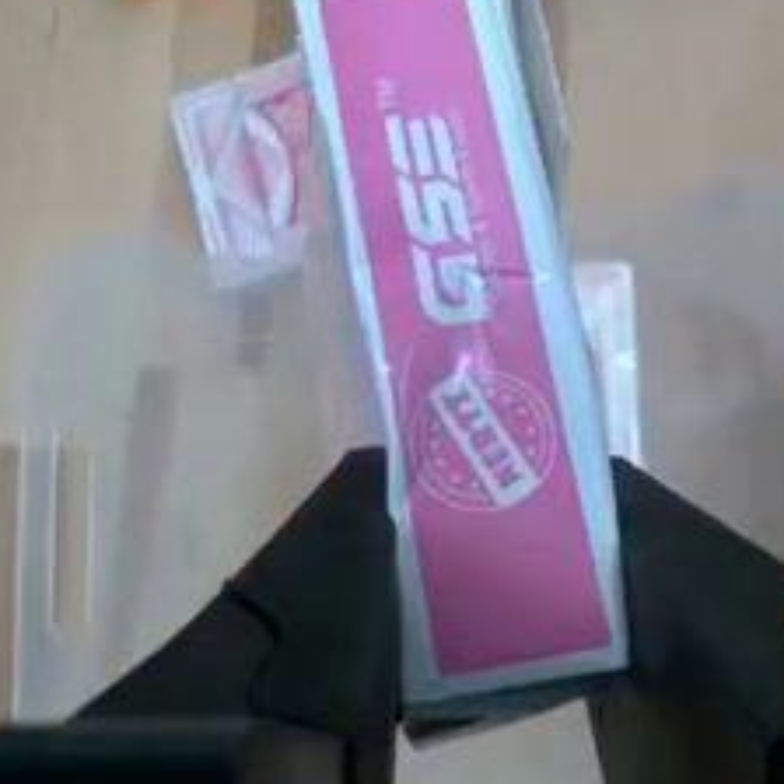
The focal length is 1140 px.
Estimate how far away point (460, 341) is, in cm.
9.1
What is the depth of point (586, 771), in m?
0.308
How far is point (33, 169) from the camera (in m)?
0.390
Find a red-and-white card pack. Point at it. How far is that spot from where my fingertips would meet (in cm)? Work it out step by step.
Where the fingertips would meet: at (495, 500), depth ≈ 10.9 cm
Red-and-white card pack: at (456, 302), depth ≈ 9.2 cm
Ahead = object depth - fingertip depth = 9.2 - 10.9 = -1.7 cm
Right of the fingertips ≈ -0.5 cm
Down from the fingertips ≈ -1.9 cm
Distance = sqrt(ahead^2 + right^2 + down^2) = sqrt((-1.7)^2 + (-0.5)^2 + (-1.9)^2) = 2.6 cm
